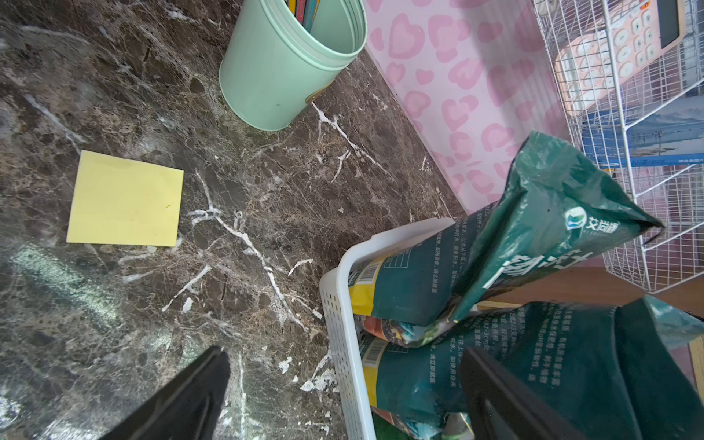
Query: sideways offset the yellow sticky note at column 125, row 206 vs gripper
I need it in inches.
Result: Left by 8.1 inches.
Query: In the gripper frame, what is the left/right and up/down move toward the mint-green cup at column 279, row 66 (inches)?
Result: Left by 2.4 inches, up by 4.1 inches.
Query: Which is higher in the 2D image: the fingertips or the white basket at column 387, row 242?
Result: The white basket at column 387, row 242.
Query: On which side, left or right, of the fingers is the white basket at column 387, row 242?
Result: Right.
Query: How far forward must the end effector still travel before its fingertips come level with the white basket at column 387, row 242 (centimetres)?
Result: 19.1 centimetres.
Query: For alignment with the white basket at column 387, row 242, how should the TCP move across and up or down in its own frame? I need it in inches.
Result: Right by 2.1 inches, down by 2.7 inches.
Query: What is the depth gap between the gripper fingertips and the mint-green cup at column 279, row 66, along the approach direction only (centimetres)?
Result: 20.8 centimetres.
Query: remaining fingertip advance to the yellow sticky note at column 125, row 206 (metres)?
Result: 0.151 metres.
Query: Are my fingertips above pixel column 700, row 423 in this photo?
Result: Yes.
